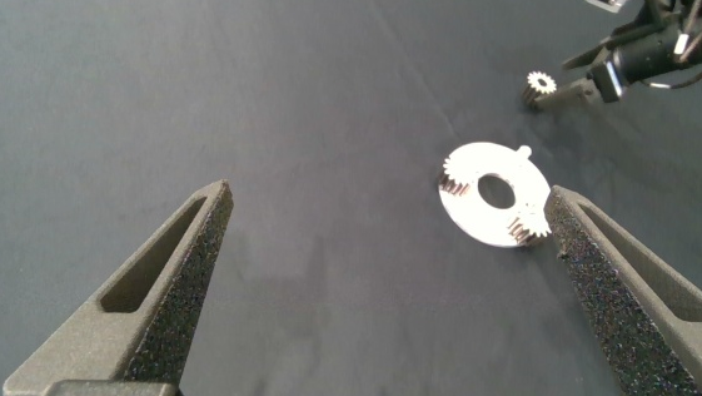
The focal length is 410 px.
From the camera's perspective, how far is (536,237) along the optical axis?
44.7 centimetres

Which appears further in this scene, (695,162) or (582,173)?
(695,162)

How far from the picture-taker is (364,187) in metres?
0.461

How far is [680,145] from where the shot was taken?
1.895 feet

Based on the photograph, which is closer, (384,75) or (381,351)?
(381,351)

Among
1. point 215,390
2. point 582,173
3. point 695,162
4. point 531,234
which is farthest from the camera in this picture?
point 695,162

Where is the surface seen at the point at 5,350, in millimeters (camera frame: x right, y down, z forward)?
(-282, 124, 329)

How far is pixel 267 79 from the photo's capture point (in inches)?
20.62

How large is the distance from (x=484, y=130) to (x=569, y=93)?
0.117 meters

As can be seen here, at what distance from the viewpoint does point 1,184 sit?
0.402 m

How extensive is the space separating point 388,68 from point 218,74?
22.7cm

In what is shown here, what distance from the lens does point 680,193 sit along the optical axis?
0.531m

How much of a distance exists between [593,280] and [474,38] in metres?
0.609

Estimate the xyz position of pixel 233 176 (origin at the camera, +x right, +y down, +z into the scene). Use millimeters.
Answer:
(-128, -24, 444)

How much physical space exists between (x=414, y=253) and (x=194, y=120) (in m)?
0.293

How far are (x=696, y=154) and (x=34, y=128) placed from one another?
848 millimetres

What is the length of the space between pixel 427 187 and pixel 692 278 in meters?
0.329

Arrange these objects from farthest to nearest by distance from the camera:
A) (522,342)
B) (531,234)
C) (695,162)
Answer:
(695,162)
(531,234)
(522,342)

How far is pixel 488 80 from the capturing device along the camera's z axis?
1.916 ft

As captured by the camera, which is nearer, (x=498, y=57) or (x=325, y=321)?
(x=325, y=321)

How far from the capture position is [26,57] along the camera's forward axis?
19.18 inches

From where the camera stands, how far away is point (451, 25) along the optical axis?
0.638m

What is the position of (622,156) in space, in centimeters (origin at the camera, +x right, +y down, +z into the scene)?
(37.2, -5.8, 54.9)
